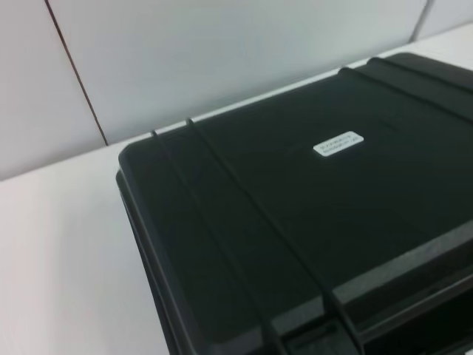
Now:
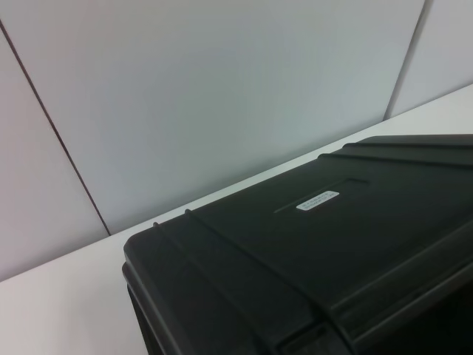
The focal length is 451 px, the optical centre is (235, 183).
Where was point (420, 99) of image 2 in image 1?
[451, 22]
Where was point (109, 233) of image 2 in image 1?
[107, 143]
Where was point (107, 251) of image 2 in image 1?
[104, 162]
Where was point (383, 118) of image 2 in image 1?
[410, 40]
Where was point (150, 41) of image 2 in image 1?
out of view
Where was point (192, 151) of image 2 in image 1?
[200, 57]
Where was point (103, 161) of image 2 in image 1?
[102, 57]
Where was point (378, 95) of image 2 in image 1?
[408, 11]
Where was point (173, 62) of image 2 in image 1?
out of view
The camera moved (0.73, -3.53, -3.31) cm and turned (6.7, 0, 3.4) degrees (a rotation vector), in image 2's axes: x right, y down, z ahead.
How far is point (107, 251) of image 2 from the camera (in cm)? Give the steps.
In image 1: (104, 162)
Lens distortion: small
With the camera's turn undone = (104, 162) rotated by (-6.7, 0, -3.4) degrees = (104, 223)
Disparity in y = 223 − 251 = -28 px
Pixels from centre = 223 − 183 = 40 px
Depth = (focal length × move down − pixels from centre × move ahead) / disparity = (451 × (-3.53) − 40 × (-3.31)) / (-28) = (-1592.03 − (-132.4)) / (-28) = -1459.63 / (-28) = 52.1 cm
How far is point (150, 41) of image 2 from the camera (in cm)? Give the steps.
In image 1: out of view, so can't triangulate
Depth by eye ≈ 37.7 cm
